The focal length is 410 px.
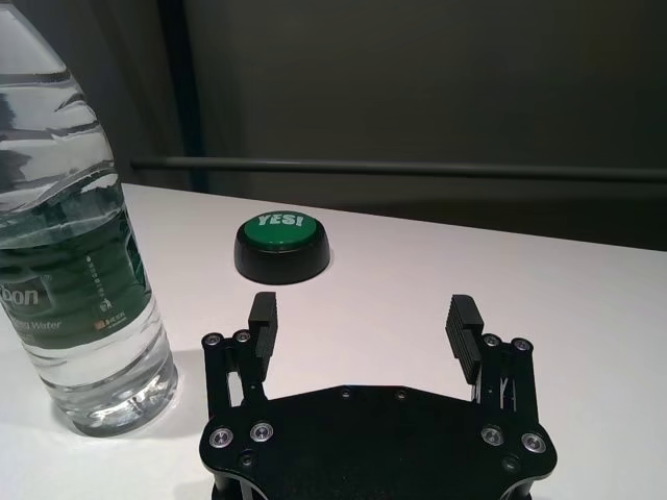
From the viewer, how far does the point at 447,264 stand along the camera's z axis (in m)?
0.39

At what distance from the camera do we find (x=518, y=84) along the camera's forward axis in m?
0.79

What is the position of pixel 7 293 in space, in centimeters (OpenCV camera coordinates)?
(-13.7, 1.6, 17.0)

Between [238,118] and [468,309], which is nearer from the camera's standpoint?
[468,309]

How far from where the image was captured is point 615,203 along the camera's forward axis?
2.925 ft

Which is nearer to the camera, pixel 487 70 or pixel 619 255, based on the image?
pixel 619 255

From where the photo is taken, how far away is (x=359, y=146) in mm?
911

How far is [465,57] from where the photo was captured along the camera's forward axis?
78.3 cm

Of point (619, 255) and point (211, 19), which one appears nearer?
point (619, 255)

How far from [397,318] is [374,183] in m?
0.68

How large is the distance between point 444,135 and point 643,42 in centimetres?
37.0

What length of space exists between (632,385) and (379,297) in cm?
18.0

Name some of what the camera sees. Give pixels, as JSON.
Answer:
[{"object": "bottle", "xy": [73, 282]}]

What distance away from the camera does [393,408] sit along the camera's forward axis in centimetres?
10.8

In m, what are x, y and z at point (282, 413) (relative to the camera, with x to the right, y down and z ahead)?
(-0.014, 0.042, 0.107)

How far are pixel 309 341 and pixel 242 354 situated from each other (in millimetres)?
154

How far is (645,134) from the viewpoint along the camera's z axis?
0.80 meters

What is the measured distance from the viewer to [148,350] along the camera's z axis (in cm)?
22.4
